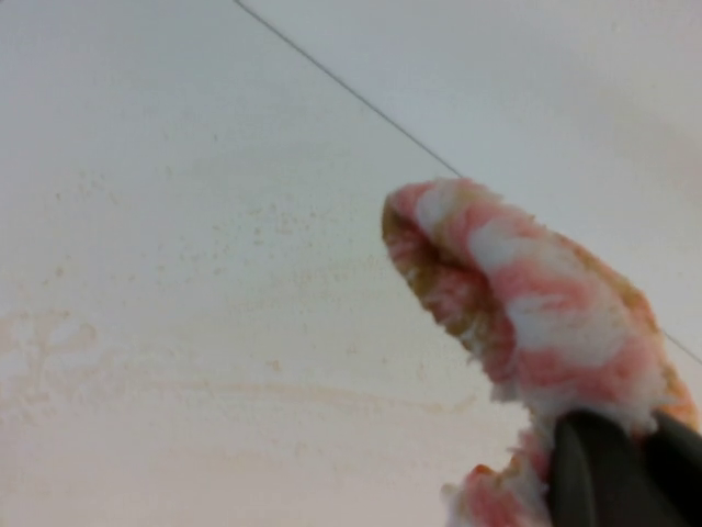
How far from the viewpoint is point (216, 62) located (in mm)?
469

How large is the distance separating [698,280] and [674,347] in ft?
0.151

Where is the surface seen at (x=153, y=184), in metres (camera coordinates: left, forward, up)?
(0.125, 0.441, 0.057)

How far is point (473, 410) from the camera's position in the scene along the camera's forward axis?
42.9 centimetres

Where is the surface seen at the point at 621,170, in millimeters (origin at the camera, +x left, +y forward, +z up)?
(-190, 454, 68)

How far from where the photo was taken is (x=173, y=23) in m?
0.475

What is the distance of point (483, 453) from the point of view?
16.54 inches

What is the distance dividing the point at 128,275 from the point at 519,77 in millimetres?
301

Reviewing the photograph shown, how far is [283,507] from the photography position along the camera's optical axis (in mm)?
398

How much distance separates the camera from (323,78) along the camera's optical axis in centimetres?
47.1

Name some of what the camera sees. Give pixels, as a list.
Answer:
- cloth (527, 286)

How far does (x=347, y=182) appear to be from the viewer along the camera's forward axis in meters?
0.456

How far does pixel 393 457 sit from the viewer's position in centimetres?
41.4

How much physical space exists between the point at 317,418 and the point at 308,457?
2.4 cm

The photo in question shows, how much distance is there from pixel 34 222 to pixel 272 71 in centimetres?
18.9
